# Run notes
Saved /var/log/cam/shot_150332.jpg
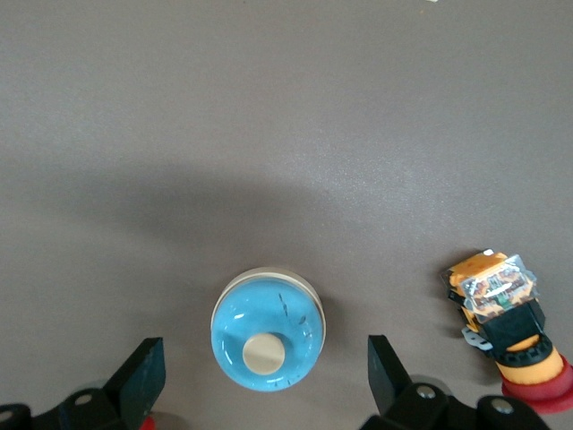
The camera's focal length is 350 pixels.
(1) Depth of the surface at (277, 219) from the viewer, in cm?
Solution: Approx. 19.8 centimeters.
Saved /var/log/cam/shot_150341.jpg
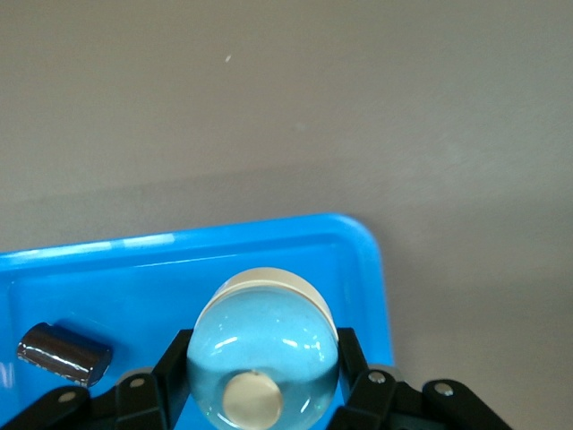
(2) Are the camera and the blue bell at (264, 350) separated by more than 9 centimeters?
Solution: Yes.
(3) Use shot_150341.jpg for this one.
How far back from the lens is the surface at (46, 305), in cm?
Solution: Approx. 28.7 centimeters.
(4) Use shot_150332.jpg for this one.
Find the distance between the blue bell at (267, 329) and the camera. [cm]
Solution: Approx. 16.5 centimeters.
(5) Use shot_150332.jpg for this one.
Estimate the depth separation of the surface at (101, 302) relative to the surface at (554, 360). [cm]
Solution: Approx. 3.4 centimeters.
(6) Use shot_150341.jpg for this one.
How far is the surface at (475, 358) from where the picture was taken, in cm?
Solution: Approx. 27.0 centimeters.
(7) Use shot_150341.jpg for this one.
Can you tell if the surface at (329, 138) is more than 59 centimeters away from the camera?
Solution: No.
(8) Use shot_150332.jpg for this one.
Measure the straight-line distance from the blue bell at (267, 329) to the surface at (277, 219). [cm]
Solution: Approx. 6.1 centimeters.
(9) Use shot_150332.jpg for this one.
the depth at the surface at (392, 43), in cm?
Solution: Approx. 18.9 centimeters.
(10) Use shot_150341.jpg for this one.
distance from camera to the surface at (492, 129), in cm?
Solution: Approx. 26.9 centimeters.
